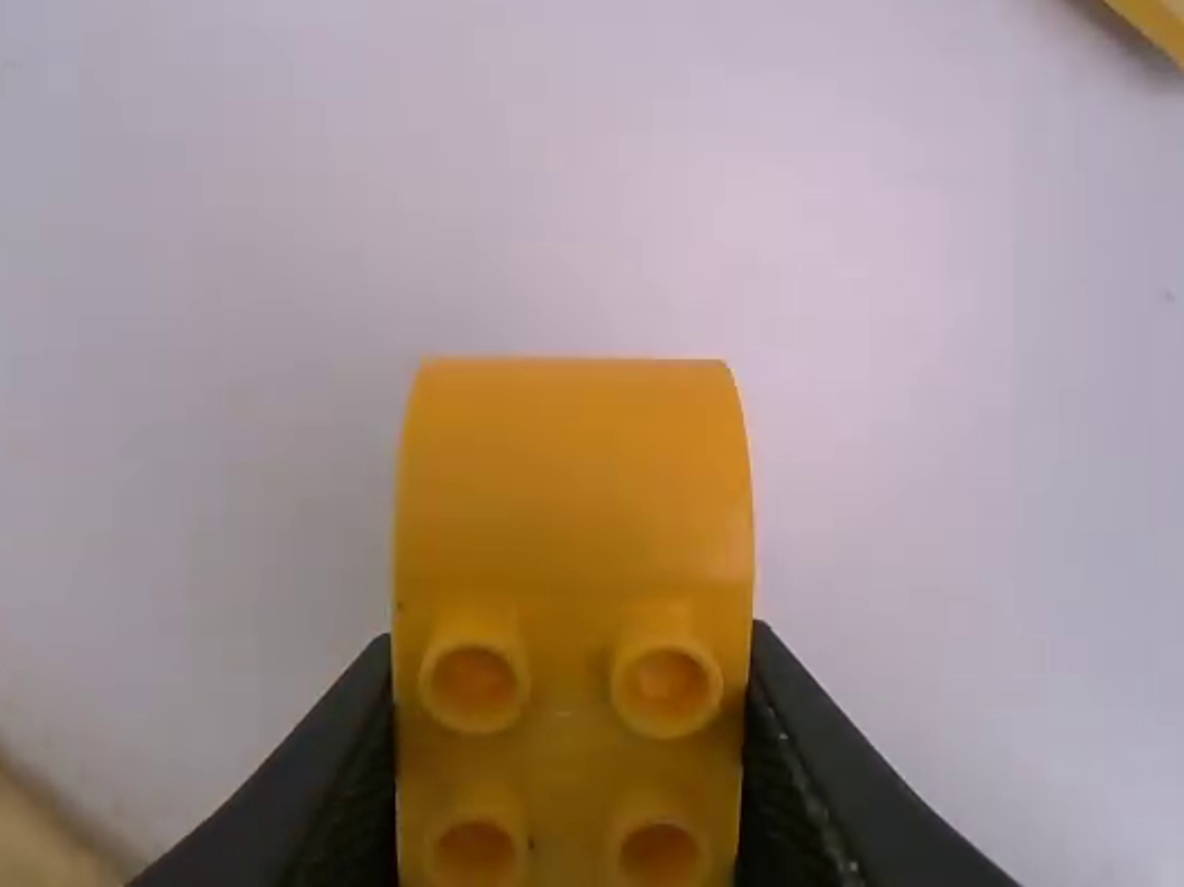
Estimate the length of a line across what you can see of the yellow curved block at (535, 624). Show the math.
Real size ≈ 3.1 cm
Edges: (394, 624), (749, 624)
Size in the image = 749 − 394 = 355 px
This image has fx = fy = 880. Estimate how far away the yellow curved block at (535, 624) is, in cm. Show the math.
Distance from the camera = focal length × real size / size in the image = 880 × 3.1 / 355 = 7.7 cm
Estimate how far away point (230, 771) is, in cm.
20.3
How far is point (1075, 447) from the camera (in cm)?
19.9
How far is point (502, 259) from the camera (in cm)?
20.1
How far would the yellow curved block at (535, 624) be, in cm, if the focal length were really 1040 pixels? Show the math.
Distance from the camera = focal length × real size / size in the image = 1040 × 3.1 / 355 = 9.1 cm
